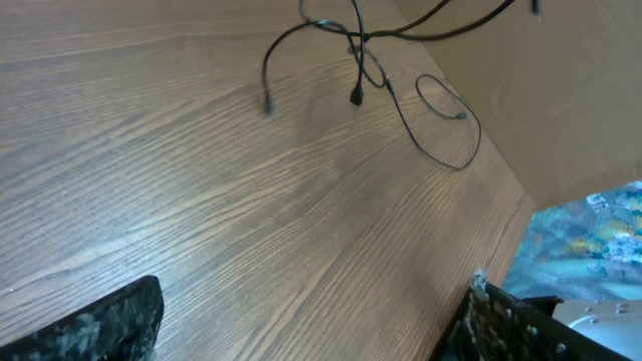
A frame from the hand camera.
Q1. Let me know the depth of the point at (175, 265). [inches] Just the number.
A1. 13.5

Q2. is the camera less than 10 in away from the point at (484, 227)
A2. no

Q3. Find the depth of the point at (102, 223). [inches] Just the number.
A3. 12.7

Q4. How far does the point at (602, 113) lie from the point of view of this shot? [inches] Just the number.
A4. 27.4

